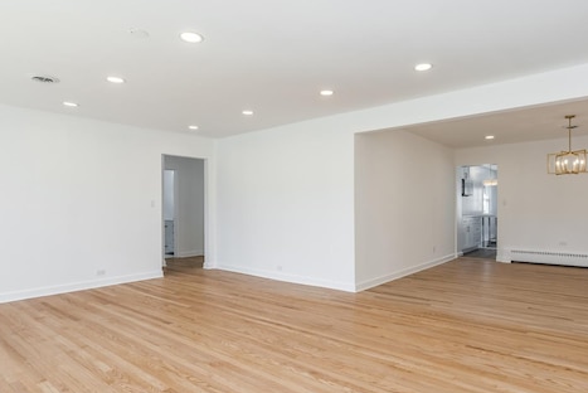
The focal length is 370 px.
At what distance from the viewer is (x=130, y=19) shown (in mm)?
2755

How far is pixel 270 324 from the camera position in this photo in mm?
3872

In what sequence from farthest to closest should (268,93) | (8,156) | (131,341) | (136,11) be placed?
1. (8,156)
2. (268,93)
3. (131,341)
4. (136,11)

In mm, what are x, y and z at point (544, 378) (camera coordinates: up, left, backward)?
(-1288, -1774, -2443)

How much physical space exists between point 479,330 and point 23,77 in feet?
17.2

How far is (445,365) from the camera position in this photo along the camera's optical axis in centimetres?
272

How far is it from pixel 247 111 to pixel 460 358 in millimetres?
3981

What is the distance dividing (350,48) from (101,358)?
3.26m

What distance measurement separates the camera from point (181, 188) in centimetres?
929

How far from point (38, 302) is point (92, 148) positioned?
7.61 feet

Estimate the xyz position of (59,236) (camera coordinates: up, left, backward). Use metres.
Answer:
(-0.58, 3.32, -5.58)

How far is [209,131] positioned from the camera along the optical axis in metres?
6.74

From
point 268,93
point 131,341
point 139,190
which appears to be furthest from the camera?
point 139,190

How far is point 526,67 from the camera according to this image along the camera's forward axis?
343 centimetres

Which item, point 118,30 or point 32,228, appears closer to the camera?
point 118,30

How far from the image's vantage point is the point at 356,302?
15.2 ft

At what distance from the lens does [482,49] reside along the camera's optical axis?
308 cm

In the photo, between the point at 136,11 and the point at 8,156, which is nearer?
the point at 136,11

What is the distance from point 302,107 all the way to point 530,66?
8.76 ft

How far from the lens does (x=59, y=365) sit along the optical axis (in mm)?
2968

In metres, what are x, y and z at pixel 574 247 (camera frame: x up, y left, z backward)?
(-1.03, -5.68, -7.04)

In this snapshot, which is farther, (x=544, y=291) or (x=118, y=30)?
(x=544, y=291)

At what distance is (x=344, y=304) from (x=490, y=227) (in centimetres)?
924
